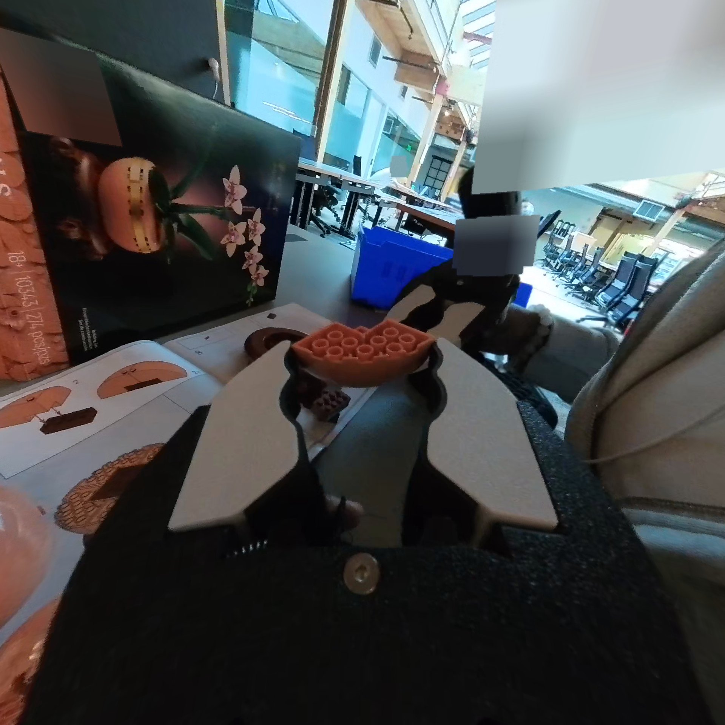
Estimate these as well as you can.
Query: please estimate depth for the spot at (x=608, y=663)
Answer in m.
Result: Around 0.040 meters.
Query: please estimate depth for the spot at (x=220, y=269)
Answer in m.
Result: Around 0.306 meters.
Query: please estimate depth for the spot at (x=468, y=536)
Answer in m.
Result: Around 0.067 meters.
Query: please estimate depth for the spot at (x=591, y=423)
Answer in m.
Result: Around 0.229 meters.
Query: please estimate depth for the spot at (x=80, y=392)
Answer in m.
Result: Around 0.204 meters.
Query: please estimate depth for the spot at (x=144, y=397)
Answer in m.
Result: Around 0.213 meters.
